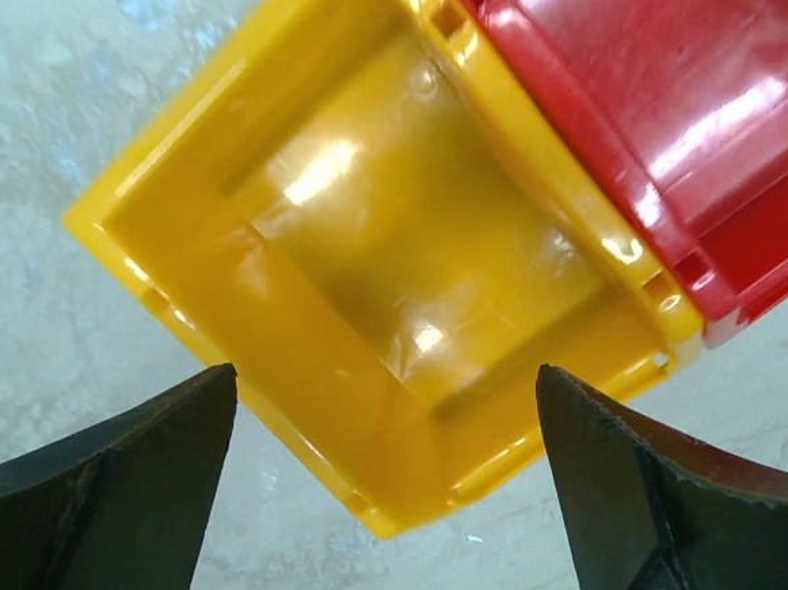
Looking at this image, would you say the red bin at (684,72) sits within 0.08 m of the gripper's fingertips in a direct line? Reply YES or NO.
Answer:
NO
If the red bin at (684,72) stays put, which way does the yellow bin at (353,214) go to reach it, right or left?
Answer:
Right
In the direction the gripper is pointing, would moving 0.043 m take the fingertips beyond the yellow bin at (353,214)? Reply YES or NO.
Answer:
NO
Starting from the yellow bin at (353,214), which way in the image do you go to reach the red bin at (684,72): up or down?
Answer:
Up
